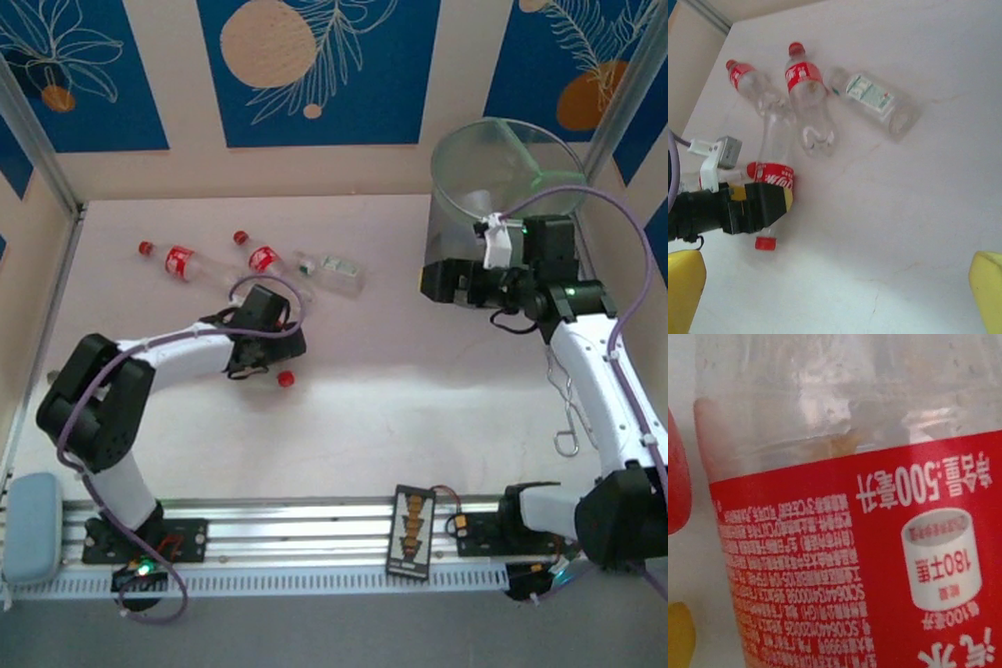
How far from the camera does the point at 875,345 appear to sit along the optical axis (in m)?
0.103

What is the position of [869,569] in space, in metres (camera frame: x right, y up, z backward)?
(0.005, -0.009, -0.050)

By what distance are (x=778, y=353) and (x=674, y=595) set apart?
0.071 meters

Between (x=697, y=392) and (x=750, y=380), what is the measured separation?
1.5 centimetres

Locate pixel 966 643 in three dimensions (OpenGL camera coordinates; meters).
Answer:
(0.018, -0.020, -0.051)

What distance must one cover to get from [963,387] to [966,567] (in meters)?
0.081

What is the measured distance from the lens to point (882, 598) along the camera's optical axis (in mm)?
50

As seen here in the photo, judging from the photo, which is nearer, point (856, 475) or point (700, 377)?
point (856, 475)

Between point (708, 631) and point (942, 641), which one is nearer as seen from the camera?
point (942, 641)

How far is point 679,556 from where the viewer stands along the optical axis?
10.5cm

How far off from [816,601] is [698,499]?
0.064 m

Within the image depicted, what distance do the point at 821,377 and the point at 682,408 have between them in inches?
1.56

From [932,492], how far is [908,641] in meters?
0.020

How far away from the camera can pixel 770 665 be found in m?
0.060

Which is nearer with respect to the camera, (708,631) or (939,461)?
(939,461)

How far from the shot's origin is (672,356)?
0.334ft

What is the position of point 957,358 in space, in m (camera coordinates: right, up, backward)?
(0.039, 0.045, -0.113)

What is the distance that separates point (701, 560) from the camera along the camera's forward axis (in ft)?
0.348

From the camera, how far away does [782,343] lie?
10.2 centimetres

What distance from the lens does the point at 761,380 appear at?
9.5 centimetres

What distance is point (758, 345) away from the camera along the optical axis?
103 millimetres
